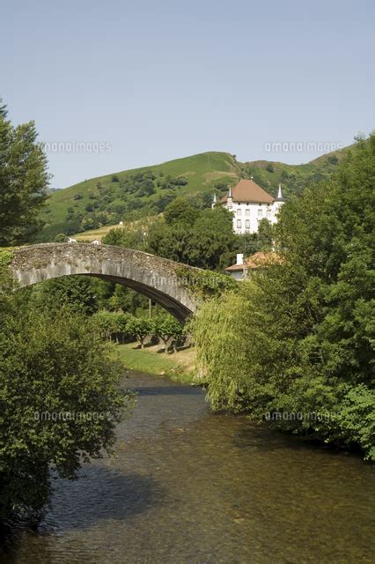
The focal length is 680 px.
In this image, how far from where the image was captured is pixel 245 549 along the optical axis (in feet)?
58.0

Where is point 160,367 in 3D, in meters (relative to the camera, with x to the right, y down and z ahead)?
(-2.11, 6.68, 53.16)

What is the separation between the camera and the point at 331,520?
65.2 ft

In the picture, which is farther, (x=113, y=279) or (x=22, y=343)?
(x=113, y=279)

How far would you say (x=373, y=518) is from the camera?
20.0 m

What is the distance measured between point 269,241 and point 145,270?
1068cm

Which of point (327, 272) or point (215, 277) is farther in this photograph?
point (215, 277)

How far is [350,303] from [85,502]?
38.3 feet

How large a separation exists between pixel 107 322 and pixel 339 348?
39.7 meters

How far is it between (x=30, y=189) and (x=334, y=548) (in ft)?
114

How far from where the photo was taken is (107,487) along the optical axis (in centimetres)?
2281

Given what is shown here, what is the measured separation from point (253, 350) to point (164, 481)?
6903 mm

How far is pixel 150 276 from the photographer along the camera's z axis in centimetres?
4012

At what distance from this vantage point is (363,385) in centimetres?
2562

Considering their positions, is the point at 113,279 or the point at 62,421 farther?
the point at 113,279

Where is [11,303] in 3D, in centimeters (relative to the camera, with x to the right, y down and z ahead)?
(-497, 61, 1902)

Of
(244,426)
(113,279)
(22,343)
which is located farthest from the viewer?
(113,279)

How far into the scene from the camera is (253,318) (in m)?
28.6

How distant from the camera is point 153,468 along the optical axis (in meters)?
25.4

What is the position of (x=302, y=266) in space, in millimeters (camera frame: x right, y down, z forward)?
(4745, -636, 27922)

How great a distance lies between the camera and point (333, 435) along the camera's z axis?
2681 cm

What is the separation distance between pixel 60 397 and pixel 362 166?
14.6 meters

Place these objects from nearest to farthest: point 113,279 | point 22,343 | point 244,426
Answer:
point 22,343 → point 244,426 → point 113,279
